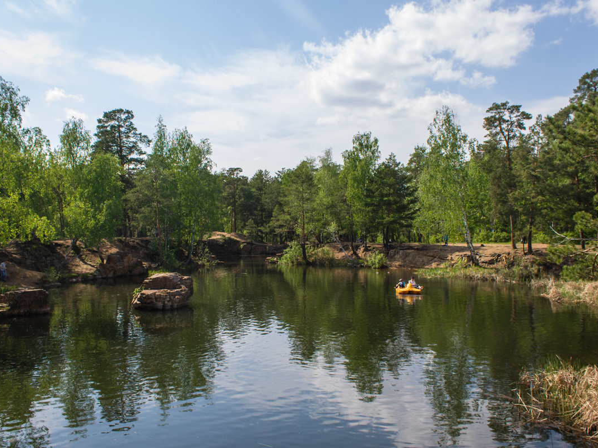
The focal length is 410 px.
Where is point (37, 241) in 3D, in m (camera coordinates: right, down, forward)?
(-28.45, 1.87, 45.39)

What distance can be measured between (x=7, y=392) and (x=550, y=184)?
41266mm

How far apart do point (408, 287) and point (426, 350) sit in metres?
16.4

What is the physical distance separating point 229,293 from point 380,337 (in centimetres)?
1794

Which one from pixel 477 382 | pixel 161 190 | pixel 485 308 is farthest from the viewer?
pixel 161 190

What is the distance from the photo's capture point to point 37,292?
88.6 ft

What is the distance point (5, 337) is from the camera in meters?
21.3

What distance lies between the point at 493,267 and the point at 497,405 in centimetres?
3496

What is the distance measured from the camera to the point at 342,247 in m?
67.0

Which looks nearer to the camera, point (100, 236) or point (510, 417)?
point (510, 417)

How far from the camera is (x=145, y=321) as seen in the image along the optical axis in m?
24.9

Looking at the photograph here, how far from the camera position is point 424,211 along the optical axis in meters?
57.0

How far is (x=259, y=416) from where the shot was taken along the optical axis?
12.1 meters

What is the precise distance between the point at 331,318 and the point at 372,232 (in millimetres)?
39624

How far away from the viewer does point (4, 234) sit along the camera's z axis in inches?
1019

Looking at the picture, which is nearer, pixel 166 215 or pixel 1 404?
pixel 1 404

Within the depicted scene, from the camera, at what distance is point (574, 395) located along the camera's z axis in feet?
36.2

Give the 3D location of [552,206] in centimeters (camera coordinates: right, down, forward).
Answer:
(2425, -163, 3813)

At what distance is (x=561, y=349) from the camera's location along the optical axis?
17.2 meters

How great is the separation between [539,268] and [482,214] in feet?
70.3

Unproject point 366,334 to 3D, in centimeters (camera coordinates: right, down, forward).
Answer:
(359, 583, 2144)

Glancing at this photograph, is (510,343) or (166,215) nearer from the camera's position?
(510,343)

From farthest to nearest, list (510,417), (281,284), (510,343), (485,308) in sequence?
1. (281,284)
2. (485,308)
3. (510,343)
4. (510,417)
